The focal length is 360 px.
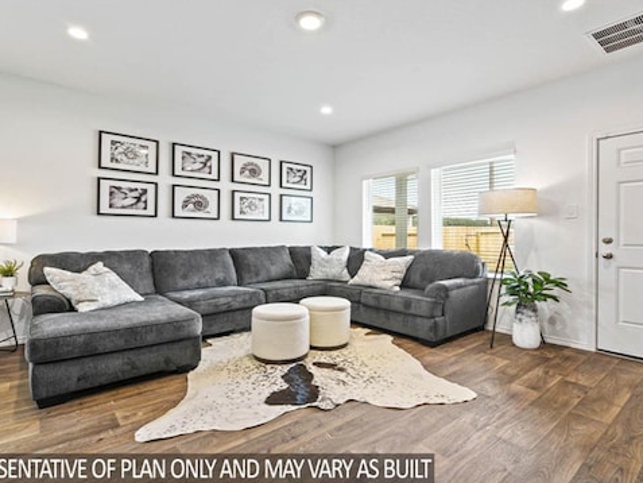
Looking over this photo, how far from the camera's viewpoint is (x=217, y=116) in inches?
171

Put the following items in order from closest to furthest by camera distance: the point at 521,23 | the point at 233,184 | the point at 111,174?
the point at 521,23 < the point at 111,174 < the point at 233,184

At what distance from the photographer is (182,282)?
147 inches

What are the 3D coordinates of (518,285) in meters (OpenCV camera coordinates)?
(1.82, 0.41, 3.36)

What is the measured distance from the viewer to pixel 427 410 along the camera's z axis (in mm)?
2089

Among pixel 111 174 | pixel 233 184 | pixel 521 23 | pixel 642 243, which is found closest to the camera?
pixel 521 23

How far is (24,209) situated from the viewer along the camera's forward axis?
326 centimetres

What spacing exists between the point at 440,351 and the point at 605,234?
174 cm

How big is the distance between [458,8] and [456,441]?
253 centimetres

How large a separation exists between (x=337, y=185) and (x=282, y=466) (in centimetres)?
461

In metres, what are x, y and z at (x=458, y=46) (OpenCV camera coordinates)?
(1.04, -1.48, 2.75)

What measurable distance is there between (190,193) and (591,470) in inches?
162

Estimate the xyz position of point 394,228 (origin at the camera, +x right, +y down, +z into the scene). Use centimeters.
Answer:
(102, -18, 508)

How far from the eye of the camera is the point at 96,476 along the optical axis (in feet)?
4.89

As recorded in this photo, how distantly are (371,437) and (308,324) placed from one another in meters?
1.17

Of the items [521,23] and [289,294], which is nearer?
[521,23]

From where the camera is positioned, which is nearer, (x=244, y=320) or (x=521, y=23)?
(x=521, y=23)

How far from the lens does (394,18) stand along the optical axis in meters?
2.39

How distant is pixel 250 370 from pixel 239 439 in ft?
2.85

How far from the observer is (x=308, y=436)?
1.81m

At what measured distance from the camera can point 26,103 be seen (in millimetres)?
3249

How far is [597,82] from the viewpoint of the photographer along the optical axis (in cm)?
318

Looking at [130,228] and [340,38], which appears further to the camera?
[130,228]
